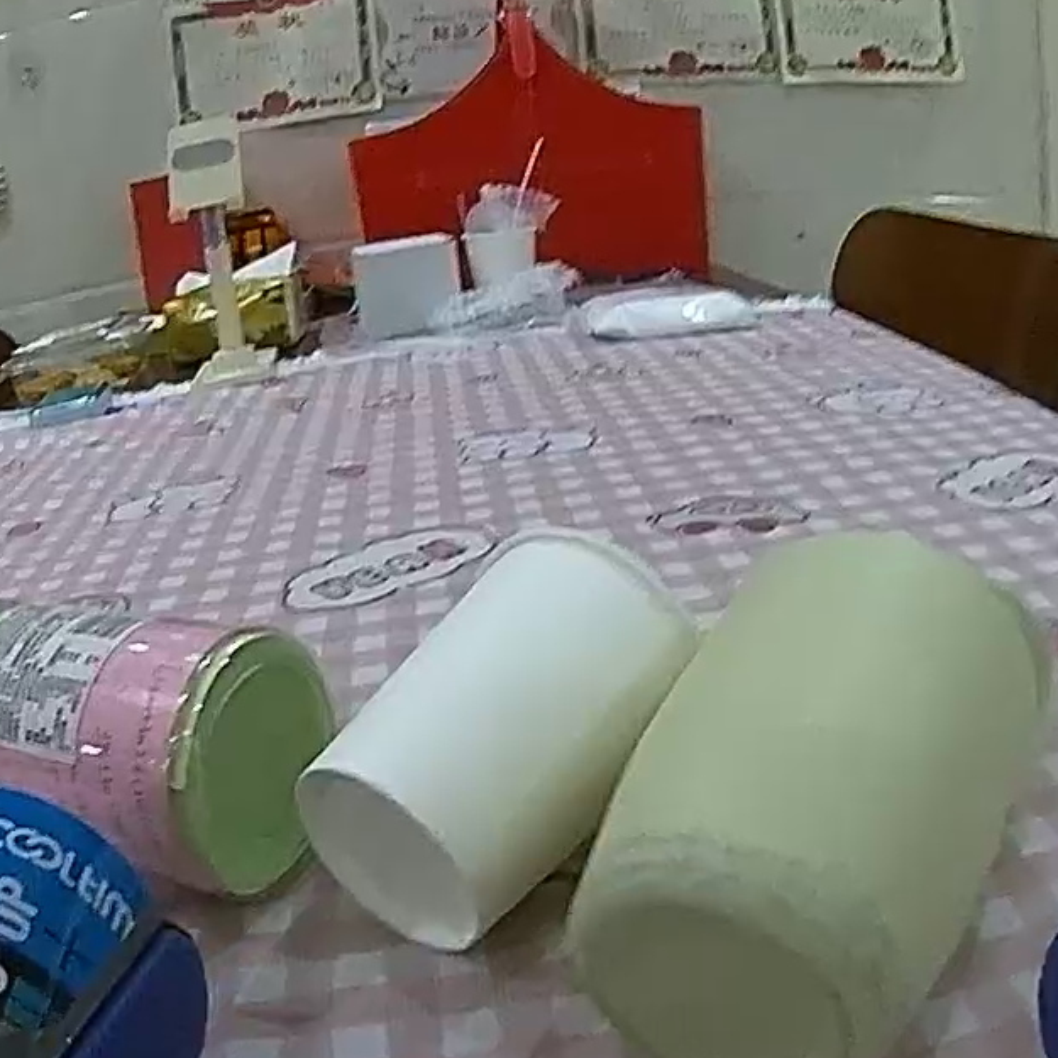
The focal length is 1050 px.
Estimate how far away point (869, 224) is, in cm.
111.5
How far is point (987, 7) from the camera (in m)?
1.294
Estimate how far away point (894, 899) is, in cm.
16.3
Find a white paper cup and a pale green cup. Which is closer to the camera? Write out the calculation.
White paper cup: at (508, 735), depth ≈ 22.5 cm
Pale green cup: at (813, 803), depth ≈ 16.9 cm
Compare the depths: 16.9 < 22.5
Answer: pale green cup
